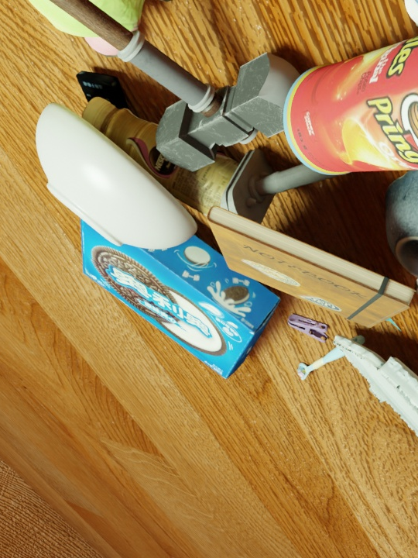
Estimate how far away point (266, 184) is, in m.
0.585
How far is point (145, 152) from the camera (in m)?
0.644
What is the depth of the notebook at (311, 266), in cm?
63.5
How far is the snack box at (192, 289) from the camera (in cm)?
84.4
